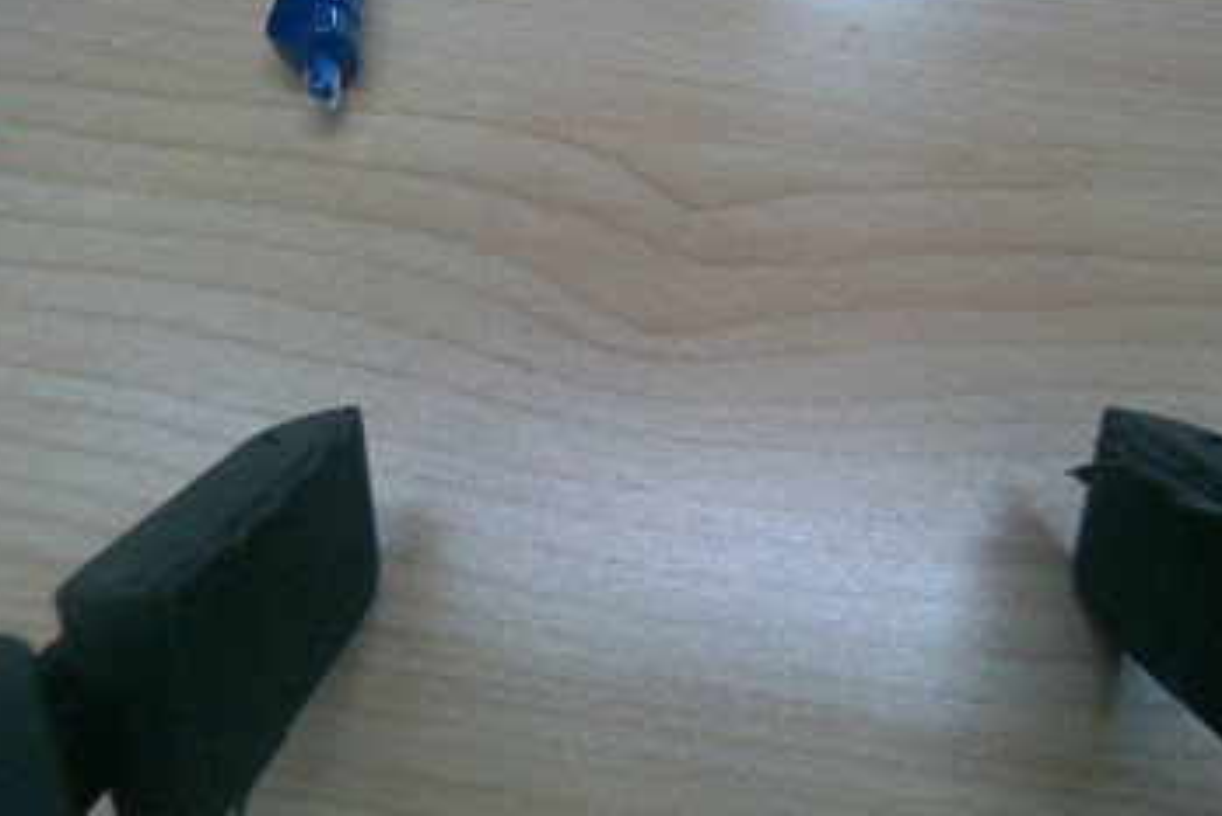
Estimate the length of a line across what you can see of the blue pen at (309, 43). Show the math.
True size ≈ 1.4 cm
Edges: (274, 43), (358, 43)
Size in the image = 358 - 274 = 84 px
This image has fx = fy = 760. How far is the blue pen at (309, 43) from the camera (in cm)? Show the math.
Depth = focal length · true size / size in the image = 760 · 1.4 / 84 = 12.7 cm
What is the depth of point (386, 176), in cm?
13.0
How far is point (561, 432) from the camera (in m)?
0.109
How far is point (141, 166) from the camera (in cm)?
13.2
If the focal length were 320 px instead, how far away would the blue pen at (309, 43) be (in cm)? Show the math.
Depth = focal length · true size / size in the image = 320 · 1.4 / 84 = 5.3 cm
